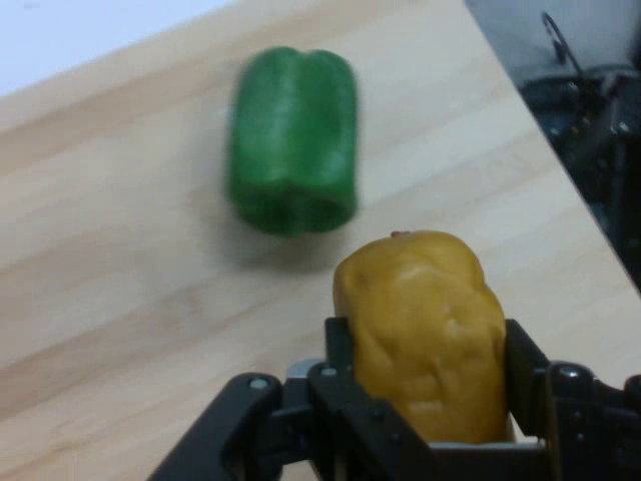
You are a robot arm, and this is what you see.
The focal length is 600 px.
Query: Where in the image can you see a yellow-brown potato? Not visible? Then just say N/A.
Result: [426, 335]
